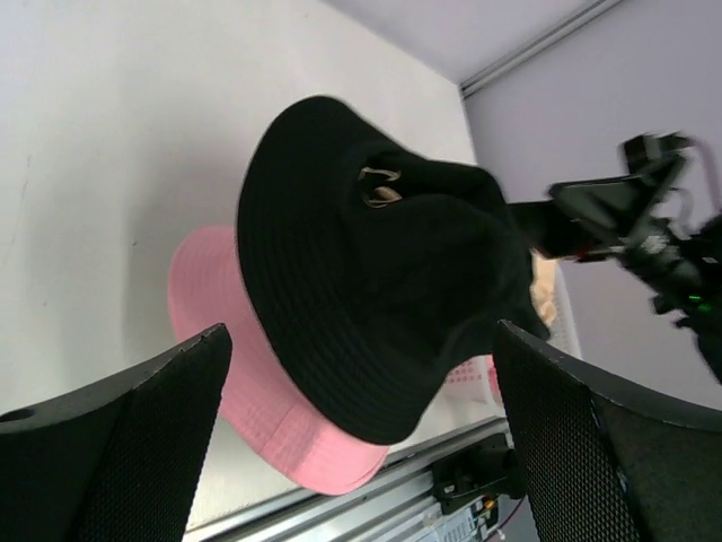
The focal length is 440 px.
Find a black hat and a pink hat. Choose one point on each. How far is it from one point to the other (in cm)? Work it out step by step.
Black hat: pixel (387, 259), depth ≈ 27.6 cm
Pink hat: pixel (264, 405), depth ≈ 30.4 cm
Offset across the image ≈ 13.1 cm
Depth offset = 30.4 - 27.6 = 2.8 cm
Straight-line distance = √(offset across the image² + depth offset²) = √(13.1² + 2.8²) = 13.4 cm
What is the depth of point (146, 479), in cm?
9.0
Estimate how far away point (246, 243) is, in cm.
28.6
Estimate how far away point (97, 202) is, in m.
0.385
